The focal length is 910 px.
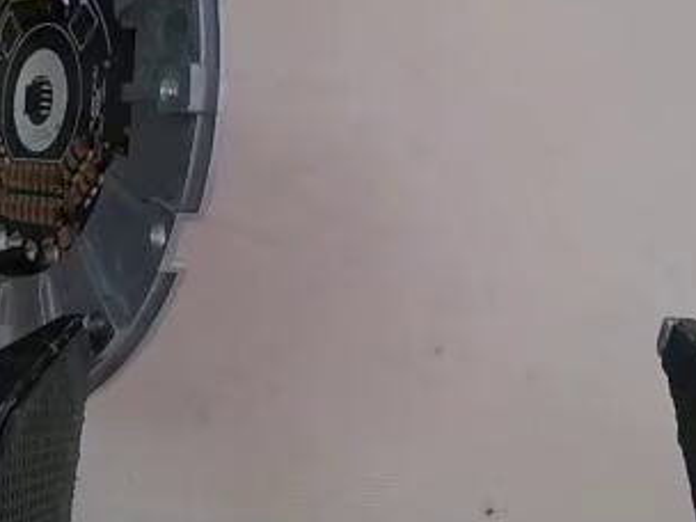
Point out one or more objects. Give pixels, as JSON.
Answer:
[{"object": "lid", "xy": [69, 147]}]

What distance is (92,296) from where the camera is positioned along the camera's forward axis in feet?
0.311

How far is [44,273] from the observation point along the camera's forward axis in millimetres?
107

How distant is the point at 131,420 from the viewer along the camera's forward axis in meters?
0.130

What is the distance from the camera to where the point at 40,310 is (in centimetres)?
10.5

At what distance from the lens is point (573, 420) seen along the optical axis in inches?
5.31
